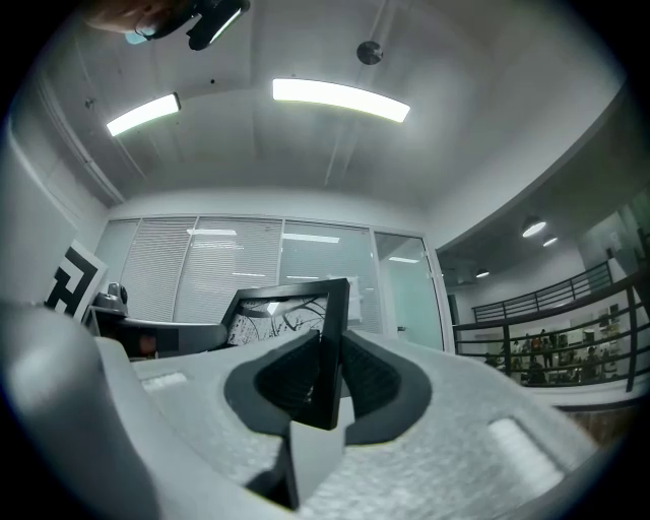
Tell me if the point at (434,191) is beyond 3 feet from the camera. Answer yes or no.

Yes.

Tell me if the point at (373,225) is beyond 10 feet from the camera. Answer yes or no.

No.

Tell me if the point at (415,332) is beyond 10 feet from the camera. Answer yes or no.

No.

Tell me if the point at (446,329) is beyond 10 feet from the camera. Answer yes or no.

No.

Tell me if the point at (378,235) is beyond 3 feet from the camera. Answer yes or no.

Yes.

